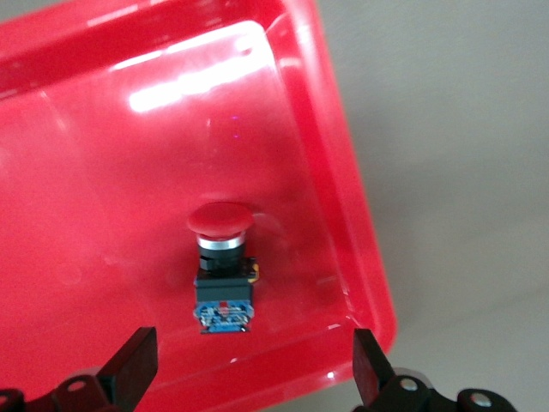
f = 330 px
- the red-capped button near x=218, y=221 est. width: 4.0 centimetres.
